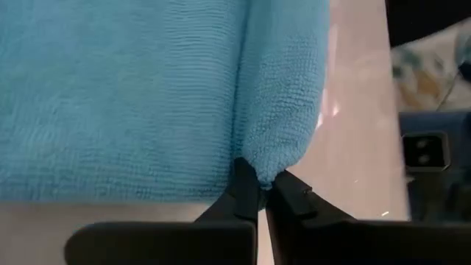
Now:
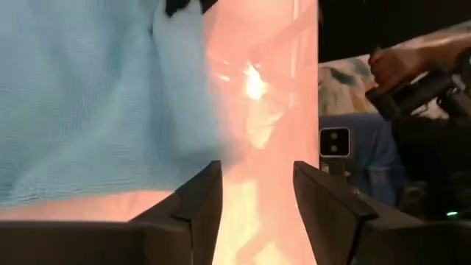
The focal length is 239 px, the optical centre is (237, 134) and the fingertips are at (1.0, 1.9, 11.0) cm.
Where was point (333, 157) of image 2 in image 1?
[421, 169]
